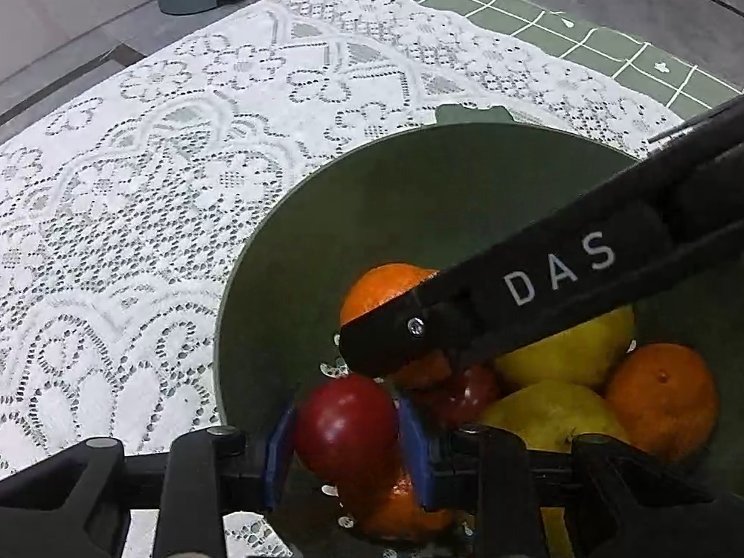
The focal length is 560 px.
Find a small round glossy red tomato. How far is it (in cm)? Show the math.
Position in the image: (348, 423)
Endpoints: (319, 386), (372, 470)
Size in the image = √((372 - 319)² + (470 - 386)²) = 99 px
Real size ≈ 2.8 cm
Distance from the camera = focal length · real size / size in the image = 560 · 2.8 / 99 = 15.8 cm
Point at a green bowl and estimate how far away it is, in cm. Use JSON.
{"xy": [431, 195], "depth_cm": 23.9}
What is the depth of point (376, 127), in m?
0.357
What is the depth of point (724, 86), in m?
0.388
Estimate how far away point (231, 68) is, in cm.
41.6
